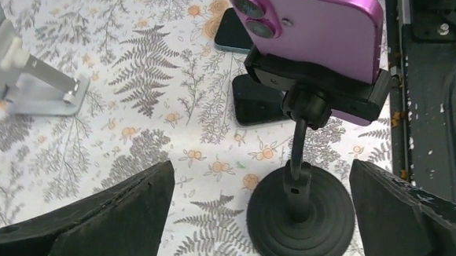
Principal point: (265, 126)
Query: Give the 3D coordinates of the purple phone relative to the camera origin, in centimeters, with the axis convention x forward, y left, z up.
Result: (14.6, -2.1, 4.6)
